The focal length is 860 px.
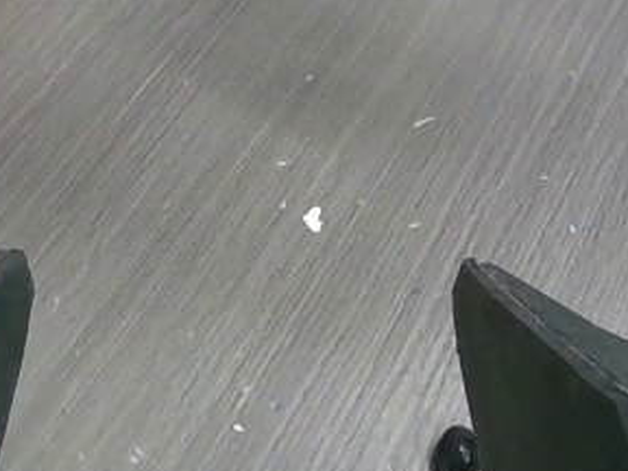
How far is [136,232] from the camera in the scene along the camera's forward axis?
0.312 metres

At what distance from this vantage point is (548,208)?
330mm

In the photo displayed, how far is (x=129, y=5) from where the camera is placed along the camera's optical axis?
367 millimetres

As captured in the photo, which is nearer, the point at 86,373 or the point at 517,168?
the point at 86,373

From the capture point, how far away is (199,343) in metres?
0.293

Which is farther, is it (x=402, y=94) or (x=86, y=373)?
(x=402, y=94)

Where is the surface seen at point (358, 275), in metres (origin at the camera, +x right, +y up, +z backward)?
(0.015, -0.014, -0.310)

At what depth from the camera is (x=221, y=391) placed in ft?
0.936

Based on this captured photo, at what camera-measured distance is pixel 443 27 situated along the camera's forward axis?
37.2cm

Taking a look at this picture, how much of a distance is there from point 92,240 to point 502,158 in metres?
0.161

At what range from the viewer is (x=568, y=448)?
101 mm

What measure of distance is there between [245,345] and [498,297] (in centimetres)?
17.7

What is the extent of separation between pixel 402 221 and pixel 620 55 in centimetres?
13.0

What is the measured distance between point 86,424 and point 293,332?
7.5cm

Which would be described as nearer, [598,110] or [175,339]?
[175,339]

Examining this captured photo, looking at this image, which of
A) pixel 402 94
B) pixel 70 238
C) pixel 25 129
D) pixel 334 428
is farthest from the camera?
pixel 402 94

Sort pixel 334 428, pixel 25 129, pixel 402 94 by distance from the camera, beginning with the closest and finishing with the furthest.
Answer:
pixel 334 428, pixel 25 129, pixel 402 94

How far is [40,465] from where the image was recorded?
0.883 ft

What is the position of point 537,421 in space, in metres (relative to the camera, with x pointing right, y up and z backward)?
(0.028, -0.023, -0.111)

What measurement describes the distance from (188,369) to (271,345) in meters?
0.029

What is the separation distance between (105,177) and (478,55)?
16.5cm

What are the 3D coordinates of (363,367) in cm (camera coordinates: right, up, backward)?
(1.6, -4.4, -29.3)

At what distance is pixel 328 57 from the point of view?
1.178 ft
